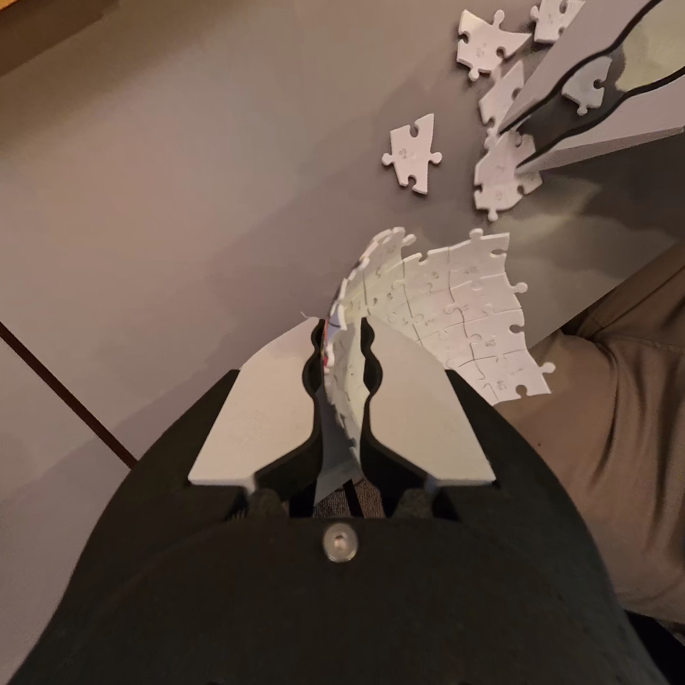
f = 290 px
Question: Compare the spot at (x=75, y=199) with the spot at (x=534, y=181): which one is closer to the camera?
(1) the spot at (x=534, y=181)
(2) the spot at (x=75, y=199)
Answer: 2

Question: depth of the spot at (x=143, y=27)
(1) 21cm
(2) 13cm
Answer: 2

Question: Depth estimate for the spot at (x=200, y=37), please.
(1) 14cm
(2) 7cm
Answer: 1

Question: Compared with the spot at (x=558, y=148), is the spot at (x=539, y=399) farther from the camera?
(1) No
(2) Yes
Answer: 2

Question: How far away does the spot at (x=205, y=130) sit from the point where this was shot?
(1) 14cm
(2) 10cm
Answer: 1

Question: need distance the spot at (x=539, y=399) to the spot at (x=558, y=148)
(1) 20cm
(2) 60cm
(3) 35cm
Answer: 1

